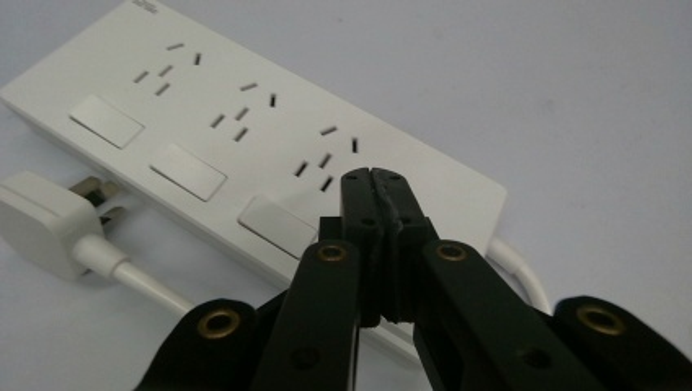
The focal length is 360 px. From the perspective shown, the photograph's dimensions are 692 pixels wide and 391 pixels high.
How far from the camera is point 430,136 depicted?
0.626ft

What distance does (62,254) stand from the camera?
0.13 meters

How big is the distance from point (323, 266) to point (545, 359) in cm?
3.9

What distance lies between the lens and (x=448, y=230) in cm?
14.2

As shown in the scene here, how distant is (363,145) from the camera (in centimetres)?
15.6

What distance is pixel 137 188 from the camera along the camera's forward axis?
0.14 metres

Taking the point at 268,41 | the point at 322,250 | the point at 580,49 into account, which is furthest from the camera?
the point at 580,49

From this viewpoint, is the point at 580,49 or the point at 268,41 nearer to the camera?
the point at 268,41

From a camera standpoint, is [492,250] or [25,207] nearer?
[25,207]

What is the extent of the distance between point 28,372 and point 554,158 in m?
0.26

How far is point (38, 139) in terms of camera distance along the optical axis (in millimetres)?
170

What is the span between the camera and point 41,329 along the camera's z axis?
13.6 centimetres

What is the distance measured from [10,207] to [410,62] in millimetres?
197

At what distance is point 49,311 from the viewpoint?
5.48 inches

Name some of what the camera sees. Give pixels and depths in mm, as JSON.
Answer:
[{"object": "white power strip", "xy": [245, 153], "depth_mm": 149}]

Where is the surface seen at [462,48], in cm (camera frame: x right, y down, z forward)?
(7.3, -9.3, 22.2)

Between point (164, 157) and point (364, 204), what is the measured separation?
0.321ft

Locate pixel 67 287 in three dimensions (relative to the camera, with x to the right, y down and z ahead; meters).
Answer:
(-0.114, 0.038, 0.143)
